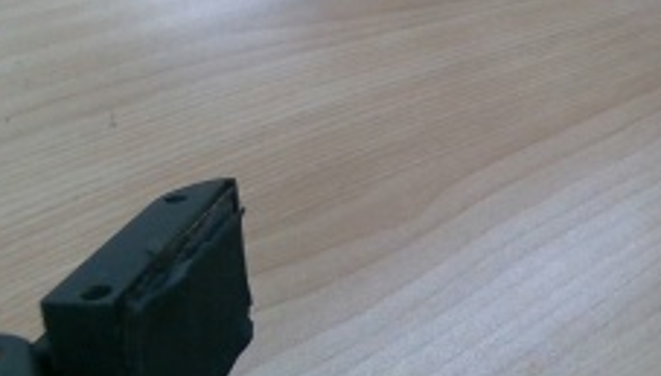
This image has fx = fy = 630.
- Say the depth of pixel <624, 196>.
- approx. 22 cm
- How far is pixel <254, 275> from me, looking through this camera?
- approx. 21 cm
- What's the z-distance of pixel <604, 27> from the camera?
- approx. 27 cm
- What's the z-distance of pixel <117, 199> from the camera?
- approx. 22 cm
